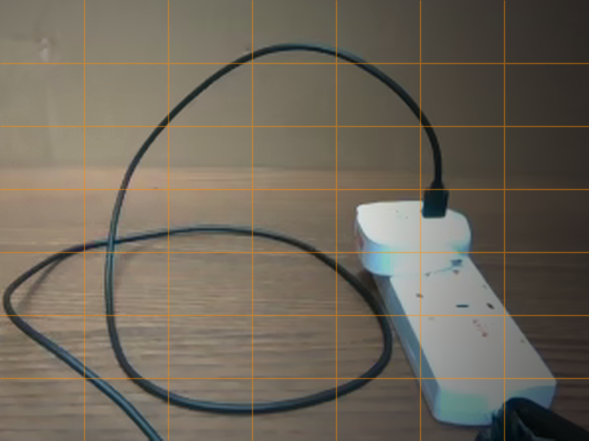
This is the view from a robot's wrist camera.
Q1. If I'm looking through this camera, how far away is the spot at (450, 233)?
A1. It's 428 millimeters away.

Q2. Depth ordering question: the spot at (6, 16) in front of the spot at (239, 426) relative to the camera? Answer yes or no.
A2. No.

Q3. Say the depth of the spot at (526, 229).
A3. Depth: 547 millimeters.

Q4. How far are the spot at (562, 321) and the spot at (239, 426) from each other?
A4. They're about 224 millimeters apart.

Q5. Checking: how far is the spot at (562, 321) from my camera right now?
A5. About 439 millimeters from the camera.

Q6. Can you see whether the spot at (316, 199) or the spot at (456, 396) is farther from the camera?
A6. I'd go with the spot at (316, 199).

